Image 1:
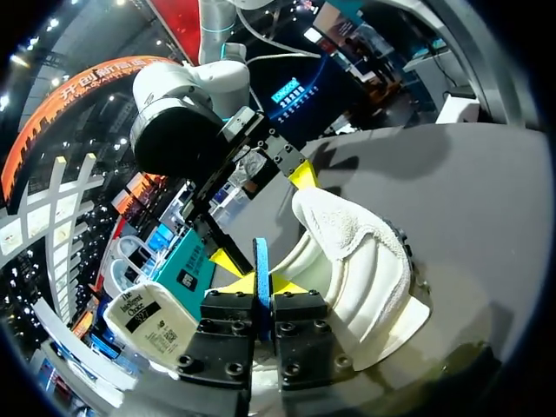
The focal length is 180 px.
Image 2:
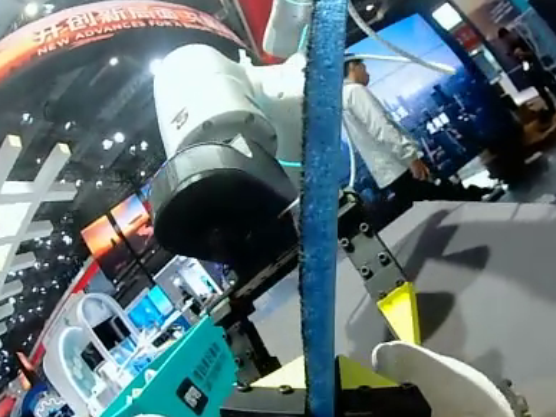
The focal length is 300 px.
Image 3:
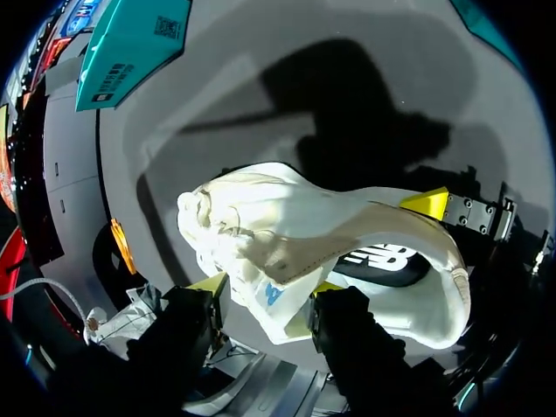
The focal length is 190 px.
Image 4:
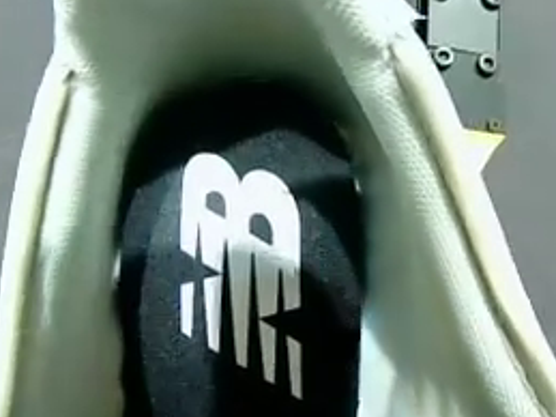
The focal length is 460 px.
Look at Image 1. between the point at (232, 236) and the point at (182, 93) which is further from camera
The point at (232, 236) is the farther one.
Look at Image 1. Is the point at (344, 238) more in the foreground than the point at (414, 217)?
Yes
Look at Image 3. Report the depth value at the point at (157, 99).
The camera is 0.233m from the point at (157, 99).
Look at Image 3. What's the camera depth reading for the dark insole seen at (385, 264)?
Close to 0.130m.
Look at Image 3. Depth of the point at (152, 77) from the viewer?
0.224m or so.
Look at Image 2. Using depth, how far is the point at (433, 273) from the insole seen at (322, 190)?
roughly 0.403m
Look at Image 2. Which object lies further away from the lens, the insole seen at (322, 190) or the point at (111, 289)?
The point at (111, 289) is farther.
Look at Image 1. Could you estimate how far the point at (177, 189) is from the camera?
It's about 5.903m away.
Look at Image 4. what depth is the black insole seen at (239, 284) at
Looks like 0.115m.
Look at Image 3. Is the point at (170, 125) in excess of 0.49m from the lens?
No
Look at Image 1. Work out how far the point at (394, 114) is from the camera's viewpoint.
Estimated at 1.900m.
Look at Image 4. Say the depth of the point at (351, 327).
Around 0.114m.
